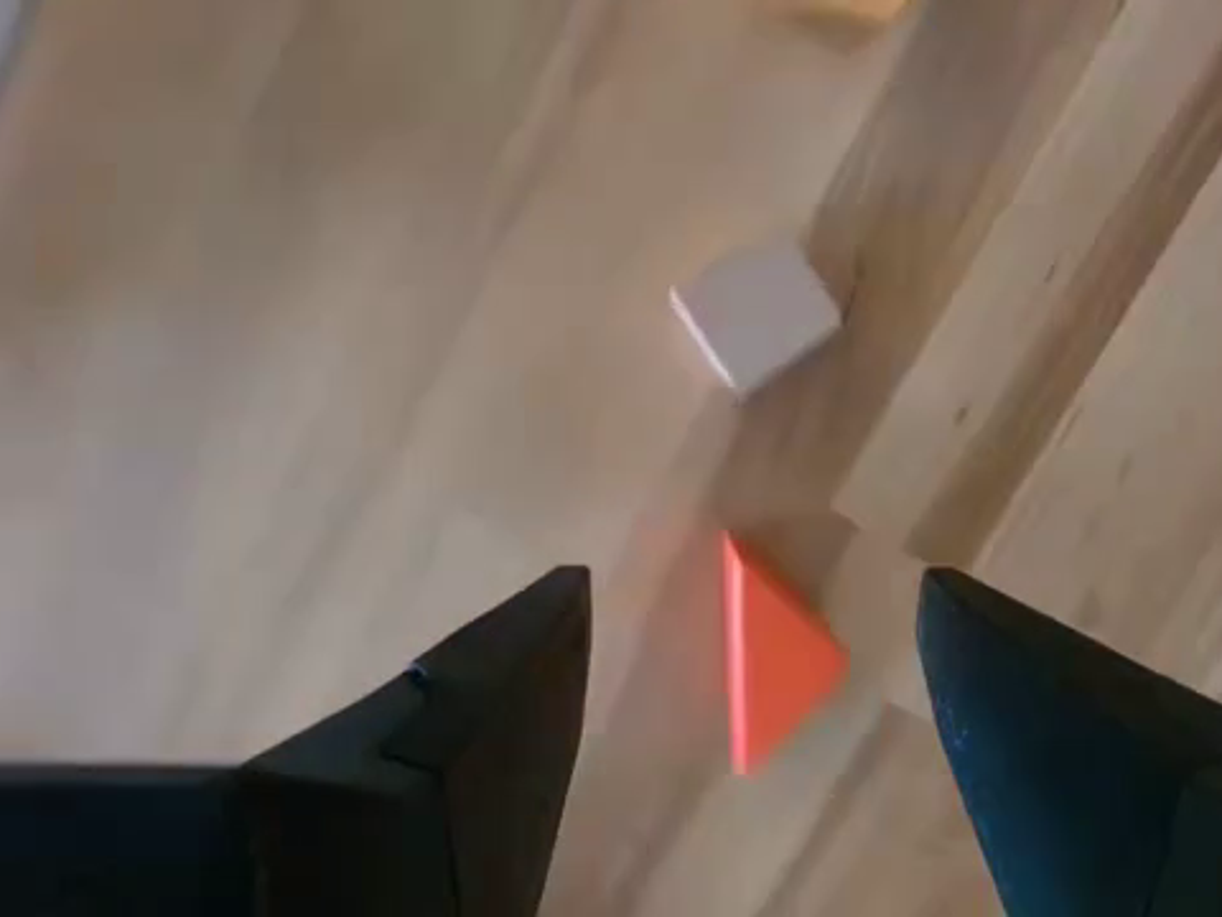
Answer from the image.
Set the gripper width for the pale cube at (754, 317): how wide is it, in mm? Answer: About 30 mm across.
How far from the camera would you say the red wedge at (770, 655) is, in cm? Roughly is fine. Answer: Estimated at 21 cm.
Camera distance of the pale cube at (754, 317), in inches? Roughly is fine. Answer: Depth: 7 in.
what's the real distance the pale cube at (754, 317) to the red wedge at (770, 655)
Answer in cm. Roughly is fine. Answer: approx 8 cm
